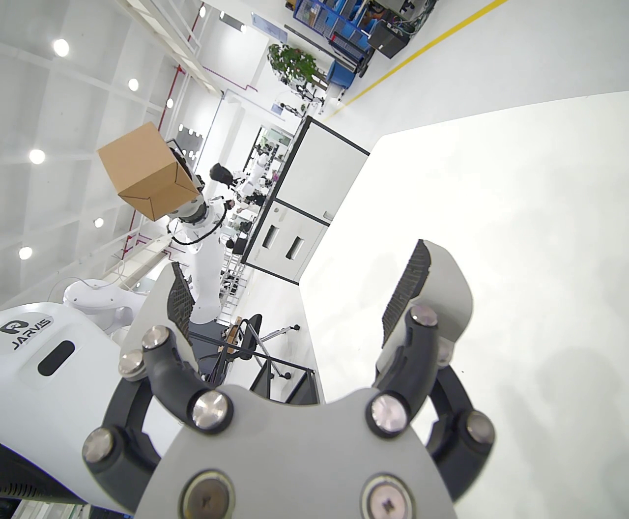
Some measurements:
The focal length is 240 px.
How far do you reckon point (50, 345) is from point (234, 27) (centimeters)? Estimated: 650.4 centimetres.
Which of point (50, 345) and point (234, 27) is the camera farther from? Point (234, 27) is farther.
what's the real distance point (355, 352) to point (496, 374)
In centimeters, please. About 25.0 centimetres.
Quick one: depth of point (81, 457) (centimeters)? Point (81, 457) sits about 28.5 centimetres away.
